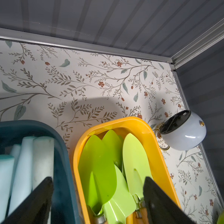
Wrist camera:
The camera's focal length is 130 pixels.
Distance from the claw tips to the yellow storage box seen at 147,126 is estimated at 6.8 inches.
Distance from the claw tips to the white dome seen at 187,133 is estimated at 9.5 inches.
